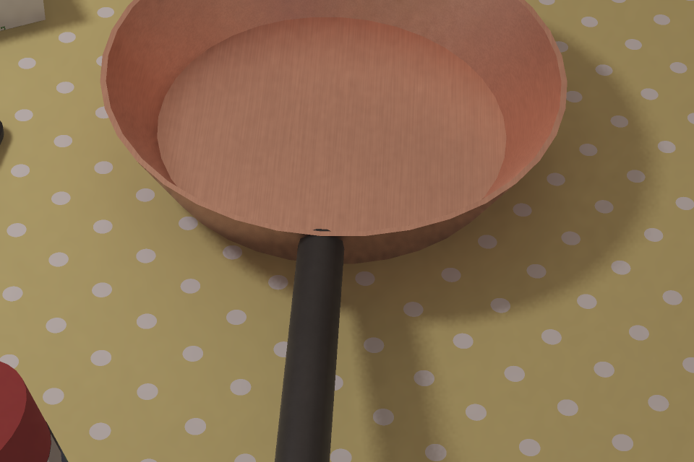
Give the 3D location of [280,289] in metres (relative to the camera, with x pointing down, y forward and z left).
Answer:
(0.028, 0.815, 0.032)

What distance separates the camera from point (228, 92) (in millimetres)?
907

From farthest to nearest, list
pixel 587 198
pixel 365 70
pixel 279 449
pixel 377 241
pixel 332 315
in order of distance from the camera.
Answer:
pixel 365 70, pixel 587 198, pixel 377 241, pixel 332 315, pixel 279 449

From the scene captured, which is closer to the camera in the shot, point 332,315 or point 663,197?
point 332,315

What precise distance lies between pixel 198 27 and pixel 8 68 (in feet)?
0.35

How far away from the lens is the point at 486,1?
922mm

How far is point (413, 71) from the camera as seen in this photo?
925mm

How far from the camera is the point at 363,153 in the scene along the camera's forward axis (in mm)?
878

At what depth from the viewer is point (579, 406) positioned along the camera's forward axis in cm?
77.1

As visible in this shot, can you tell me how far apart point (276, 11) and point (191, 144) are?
0.11 meters

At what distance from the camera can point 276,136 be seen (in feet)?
2.90

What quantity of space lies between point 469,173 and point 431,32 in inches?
4.38

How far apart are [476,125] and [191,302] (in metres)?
0.19

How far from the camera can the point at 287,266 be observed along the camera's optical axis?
82.6 centimetres

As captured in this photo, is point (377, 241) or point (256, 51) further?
point (256, 51)

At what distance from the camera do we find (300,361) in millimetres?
706

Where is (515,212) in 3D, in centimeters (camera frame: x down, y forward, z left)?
(-0.9, 85.7, -8.6)
